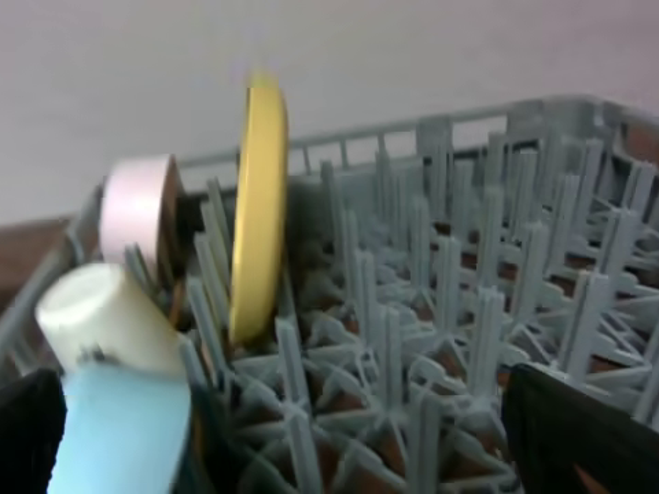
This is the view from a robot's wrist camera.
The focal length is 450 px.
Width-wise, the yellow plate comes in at 25 mm.
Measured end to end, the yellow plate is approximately 153 mm.
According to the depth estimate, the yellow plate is 228 mm from the camera.
